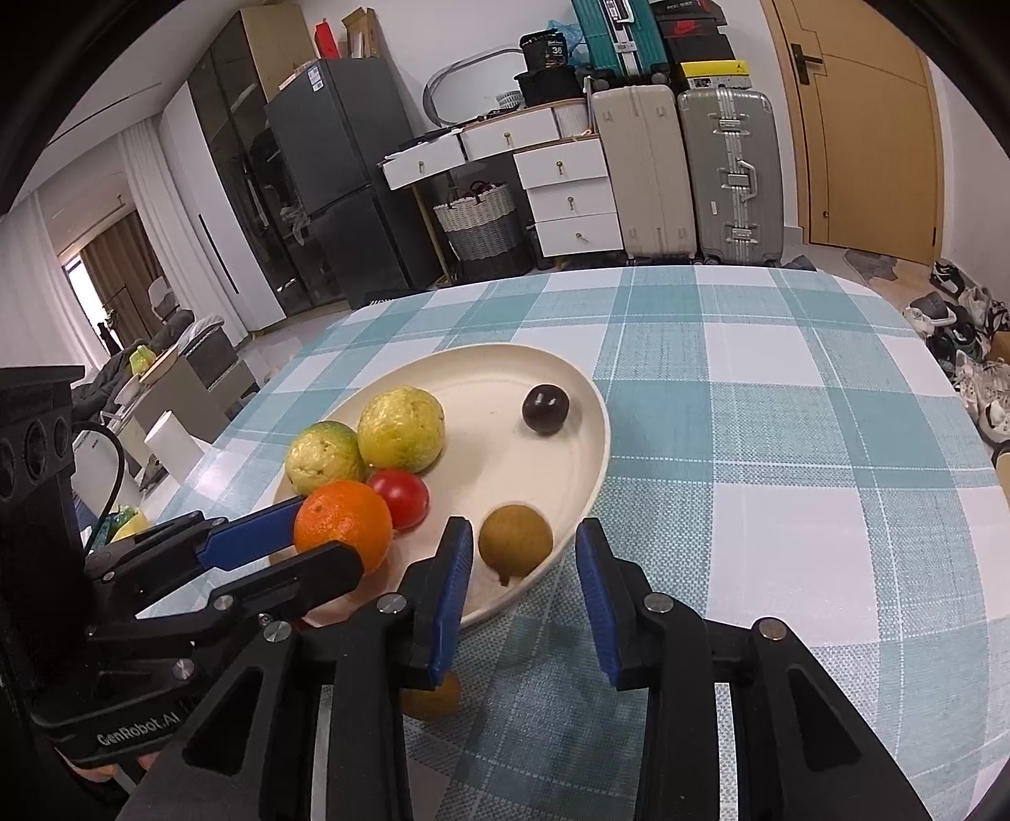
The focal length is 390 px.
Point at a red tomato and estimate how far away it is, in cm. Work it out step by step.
Pixel: (404, 494)
Edge pixels: (386, 469), (420, 522)
Apparent span = sqrt((420 - 386)**2 + (522 - 469)**2) = 63 px
True span ~ 3.1 cm
Depth = focal length * true span / apparent span = 390 * 3.1 / 63 = 19.2 cm
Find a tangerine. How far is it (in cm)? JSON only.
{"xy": [355, 525], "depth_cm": 14.4}
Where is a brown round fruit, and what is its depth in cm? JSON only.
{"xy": [510, 548], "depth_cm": 12.6}
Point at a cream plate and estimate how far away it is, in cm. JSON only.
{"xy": [492, 463], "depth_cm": 21.0}
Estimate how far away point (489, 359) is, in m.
0.261
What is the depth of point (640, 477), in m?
0.181
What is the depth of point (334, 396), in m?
0.335
